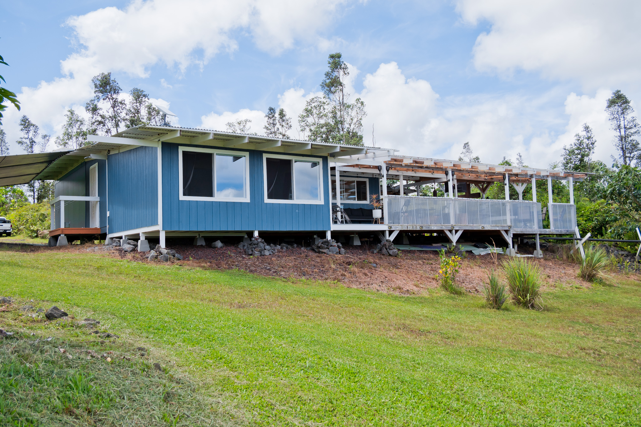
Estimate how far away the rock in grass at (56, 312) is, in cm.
502.7
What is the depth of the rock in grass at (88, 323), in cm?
493.4
